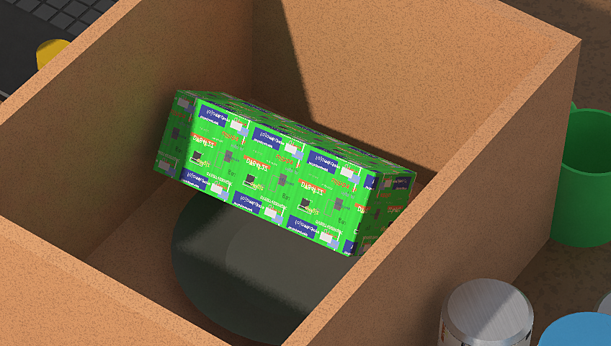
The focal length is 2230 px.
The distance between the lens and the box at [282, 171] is 1.7 meters.
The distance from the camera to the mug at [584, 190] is 1.7 meters.
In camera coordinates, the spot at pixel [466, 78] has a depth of 1.7 meters.
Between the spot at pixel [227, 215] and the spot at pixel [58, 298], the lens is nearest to the spot at pixel [58, 298].
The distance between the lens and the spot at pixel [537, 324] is 1.7 meters.
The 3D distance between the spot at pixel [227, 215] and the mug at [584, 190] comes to 0.3 meters.
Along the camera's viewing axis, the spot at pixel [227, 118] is 1.7 meters out.
